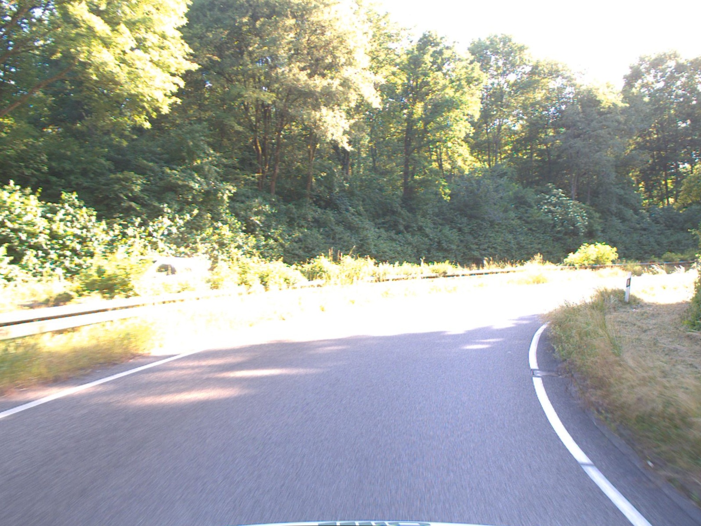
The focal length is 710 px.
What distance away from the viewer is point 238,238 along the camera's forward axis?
3470 centimetres

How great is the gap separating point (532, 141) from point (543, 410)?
2576 inches

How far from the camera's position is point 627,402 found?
6884 millimetres

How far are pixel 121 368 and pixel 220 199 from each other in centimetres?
2550

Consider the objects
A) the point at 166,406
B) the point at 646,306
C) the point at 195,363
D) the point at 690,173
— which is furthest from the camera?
the point at 690,173

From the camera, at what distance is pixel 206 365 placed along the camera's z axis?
31.8ft

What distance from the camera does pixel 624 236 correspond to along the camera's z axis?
68.0m

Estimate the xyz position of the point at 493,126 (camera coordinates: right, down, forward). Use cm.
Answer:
(1380, -1261, 6844)

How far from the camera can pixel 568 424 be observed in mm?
7167

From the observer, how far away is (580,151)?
66530 millimetres

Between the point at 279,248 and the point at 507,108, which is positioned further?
the point at 507,108

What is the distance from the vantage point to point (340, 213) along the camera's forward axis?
45.7 m

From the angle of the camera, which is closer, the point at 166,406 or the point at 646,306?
the point at 166,406

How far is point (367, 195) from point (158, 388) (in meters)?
42.1

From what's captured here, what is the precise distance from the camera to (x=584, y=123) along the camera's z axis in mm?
65271

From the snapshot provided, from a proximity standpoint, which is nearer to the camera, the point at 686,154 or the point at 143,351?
the point at 143,351

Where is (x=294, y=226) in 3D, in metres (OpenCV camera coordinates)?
(-3.32, -2.04, 41.46)

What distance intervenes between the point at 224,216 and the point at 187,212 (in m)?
1.98

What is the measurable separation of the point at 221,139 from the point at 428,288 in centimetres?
1965

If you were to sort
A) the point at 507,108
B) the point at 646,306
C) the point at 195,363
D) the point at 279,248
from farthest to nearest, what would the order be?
the point at 507,108
the point at 279,248
the point at 646,306
the point at 195,363

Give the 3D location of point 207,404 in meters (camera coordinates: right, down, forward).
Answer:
(-1.47, 1.38, 7.21)

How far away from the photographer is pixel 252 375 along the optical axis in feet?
29.6

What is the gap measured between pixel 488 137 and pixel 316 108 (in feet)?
107
